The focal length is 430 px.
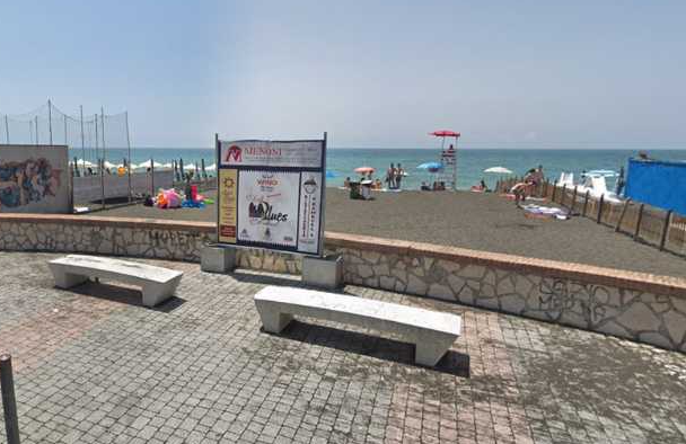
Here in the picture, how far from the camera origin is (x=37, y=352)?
4888mm

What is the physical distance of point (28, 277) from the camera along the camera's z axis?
295 inches

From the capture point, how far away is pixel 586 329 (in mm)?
6112

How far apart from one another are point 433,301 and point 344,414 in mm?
3383

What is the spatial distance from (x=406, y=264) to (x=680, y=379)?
3.73 meters

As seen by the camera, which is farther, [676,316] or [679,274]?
[679,274]

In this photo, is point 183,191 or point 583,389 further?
point 183,191

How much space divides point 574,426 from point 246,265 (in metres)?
6.22

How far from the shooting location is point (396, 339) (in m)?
5.62

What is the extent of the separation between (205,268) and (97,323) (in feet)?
8.69

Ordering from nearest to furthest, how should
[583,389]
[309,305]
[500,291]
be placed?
[583,389] → [309,305] → [500,291]

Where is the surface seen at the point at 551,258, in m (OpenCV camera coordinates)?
(5.16, 0.91, 10.83)

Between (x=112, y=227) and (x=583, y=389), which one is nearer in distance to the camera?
(x=583, y=389)

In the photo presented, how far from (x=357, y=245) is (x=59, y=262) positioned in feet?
16.5

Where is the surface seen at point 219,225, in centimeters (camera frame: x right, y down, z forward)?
(-242, 8, 826)

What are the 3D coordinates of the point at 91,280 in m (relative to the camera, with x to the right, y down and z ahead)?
(-4.46, 1.03, 7.44)

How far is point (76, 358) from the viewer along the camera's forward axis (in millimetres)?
4781

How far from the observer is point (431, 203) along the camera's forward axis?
74.6 feet

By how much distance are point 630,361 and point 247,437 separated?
4.58 meters

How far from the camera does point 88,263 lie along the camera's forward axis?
6.95 m

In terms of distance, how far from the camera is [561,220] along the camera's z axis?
17.5m

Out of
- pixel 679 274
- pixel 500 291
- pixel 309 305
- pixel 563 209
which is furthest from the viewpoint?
pixel 563 209

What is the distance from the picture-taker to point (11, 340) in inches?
201
